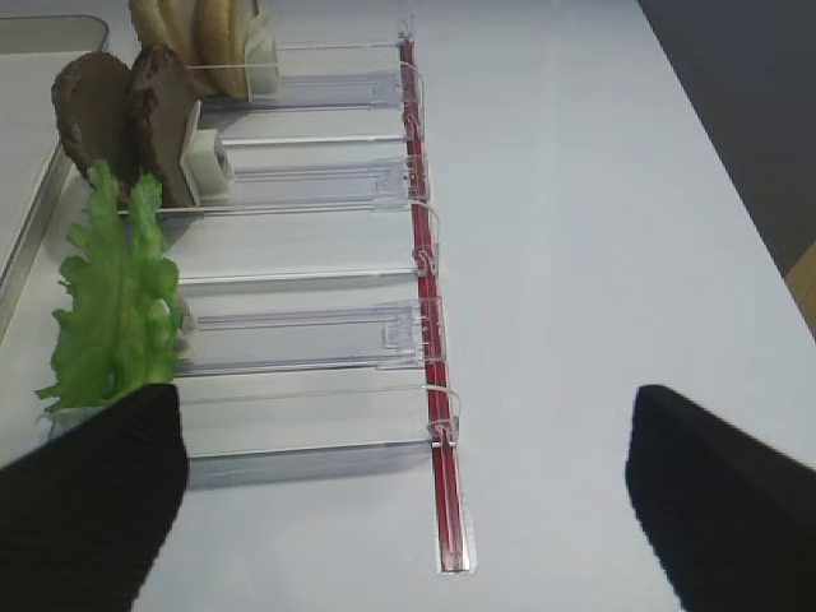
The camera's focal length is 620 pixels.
With left and right reversed by mistake, which of the lettuce at pixel column 115, row 300 or the red strip at pixel column 429, row 315 would be picked as 'the one on the right'?
Answer:
the lettuce
Which way would a fan aimed from the lettuce at pixel column 115, row 300 at the red strip at pixel column 429, row 315 push the air, right or left as seen by the camera?
Answer:
right
